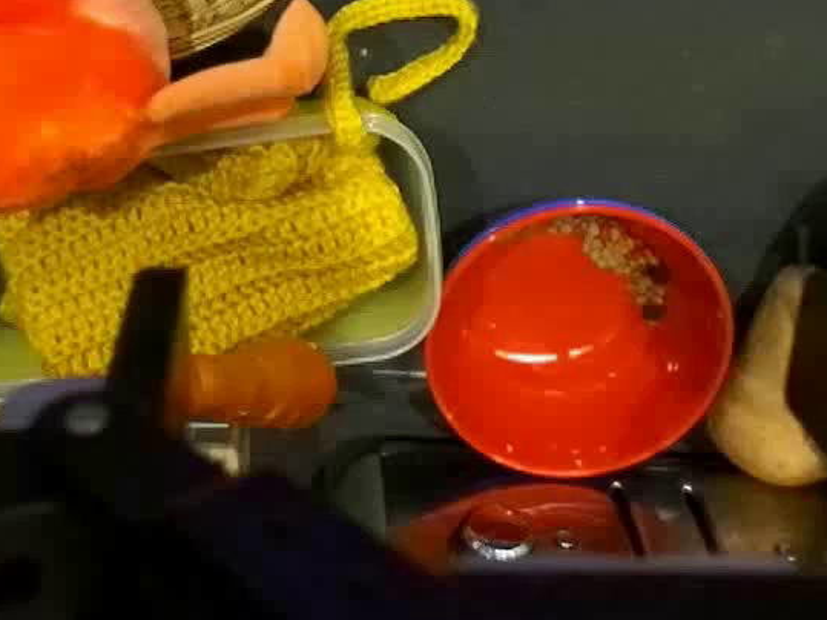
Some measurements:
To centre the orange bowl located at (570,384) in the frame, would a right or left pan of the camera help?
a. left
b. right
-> b.
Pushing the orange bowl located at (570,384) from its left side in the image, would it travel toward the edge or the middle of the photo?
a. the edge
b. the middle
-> a.
